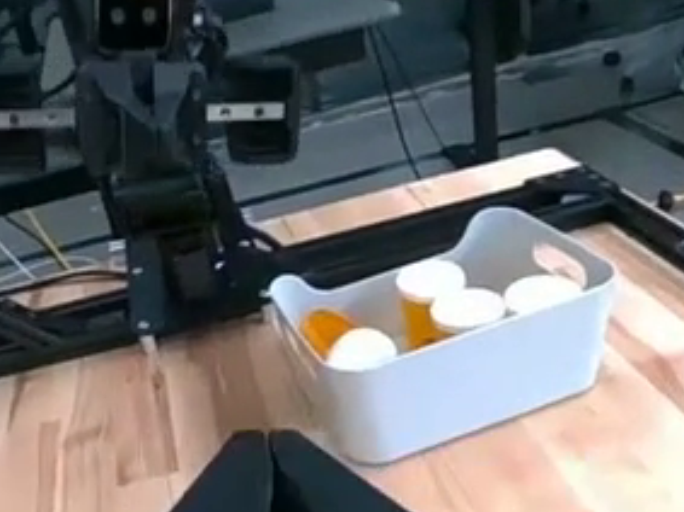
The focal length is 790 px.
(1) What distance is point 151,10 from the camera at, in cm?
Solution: About 45.3 cm.
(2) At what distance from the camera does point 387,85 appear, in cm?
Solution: About 357.7 cm.
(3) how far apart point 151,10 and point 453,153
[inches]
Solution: About 106.0 in.
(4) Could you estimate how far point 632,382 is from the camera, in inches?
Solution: About 21.1 in.
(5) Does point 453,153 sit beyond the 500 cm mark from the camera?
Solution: Nope.
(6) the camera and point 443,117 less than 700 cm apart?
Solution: Yep.
